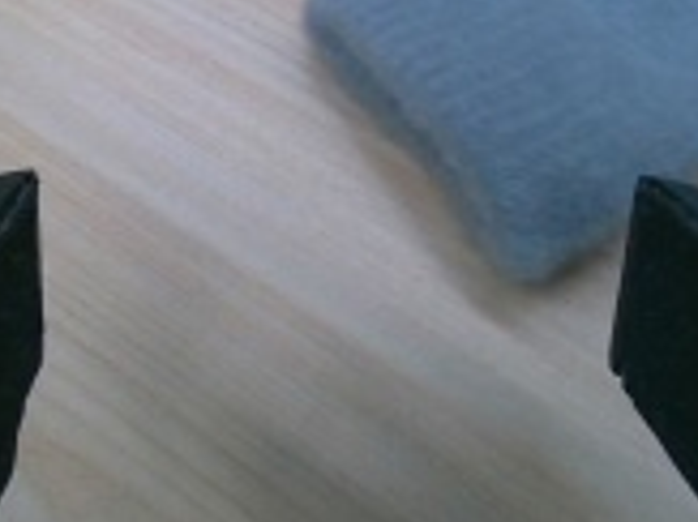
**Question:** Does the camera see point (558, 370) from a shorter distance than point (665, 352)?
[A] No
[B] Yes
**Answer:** A

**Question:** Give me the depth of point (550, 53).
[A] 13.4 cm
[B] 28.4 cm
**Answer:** A

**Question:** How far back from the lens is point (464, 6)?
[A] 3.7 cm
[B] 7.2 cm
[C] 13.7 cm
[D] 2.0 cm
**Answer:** C

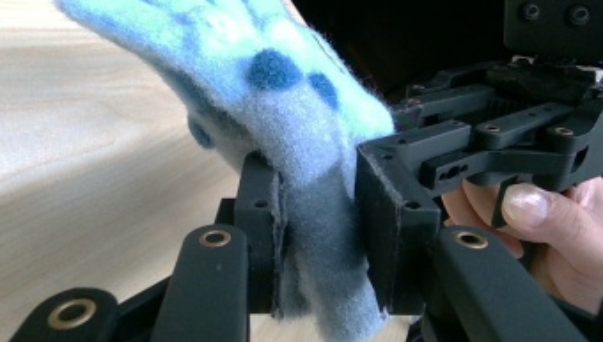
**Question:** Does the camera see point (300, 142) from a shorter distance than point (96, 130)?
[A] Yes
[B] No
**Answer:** A

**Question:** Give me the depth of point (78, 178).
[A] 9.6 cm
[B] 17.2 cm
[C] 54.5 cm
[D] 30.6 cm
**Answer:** B

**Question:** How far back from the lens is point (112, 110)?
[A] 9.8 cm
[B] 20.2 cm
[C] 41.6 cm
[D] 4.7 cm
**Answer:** B

